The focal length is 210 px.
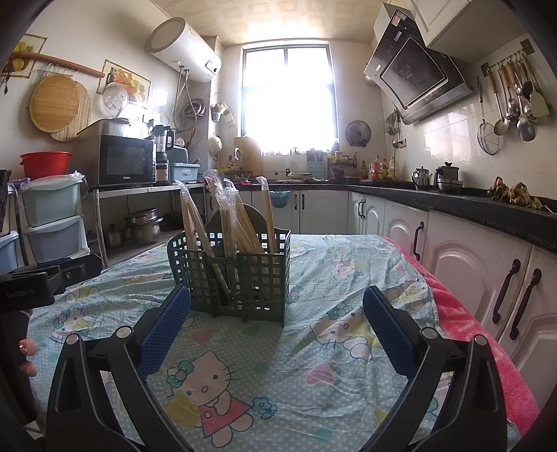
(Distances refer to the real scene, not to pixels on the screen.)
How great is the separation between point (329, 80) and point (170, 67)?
1.792 m

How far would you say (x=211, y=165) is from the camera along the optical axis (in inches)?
83.66

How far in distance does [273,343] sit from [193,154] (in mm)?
2160

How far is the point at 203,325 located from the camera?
27.0cm

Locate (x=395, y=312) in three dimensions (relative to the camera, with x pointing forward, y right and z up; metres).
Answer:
(0.078, 0.052, -0.037)

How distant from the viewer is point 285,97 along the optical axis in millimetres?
2180

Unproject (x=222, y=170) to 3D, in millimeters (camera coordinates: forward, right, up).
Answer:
(2216, -594, 634)

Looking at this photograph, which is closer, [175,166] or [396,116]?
[175,166]

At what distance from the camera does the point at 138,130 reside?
51.31 inches

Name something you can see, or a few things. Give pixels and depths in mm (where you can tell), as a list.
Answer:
- chopsticks (226,223): 241 mm
- holder (258,275): 271 mm
- black counter (487,205)
- pink towel (506,371)

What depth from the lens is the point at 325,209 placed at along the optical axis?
5.700 ft

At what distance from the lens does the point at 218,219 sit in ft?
1.123

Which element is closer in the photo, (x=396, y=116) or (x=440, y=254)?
(x=440, y=254)

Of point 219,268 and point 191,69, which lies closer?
point 219,268

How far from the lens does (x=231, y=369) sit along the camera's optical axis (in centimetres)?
19.4

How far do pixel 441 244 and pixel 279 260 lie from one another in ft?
1.546

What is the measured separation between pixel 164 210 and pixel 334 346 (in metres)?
1.927

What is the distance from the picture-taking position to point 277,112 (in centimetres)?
222.6
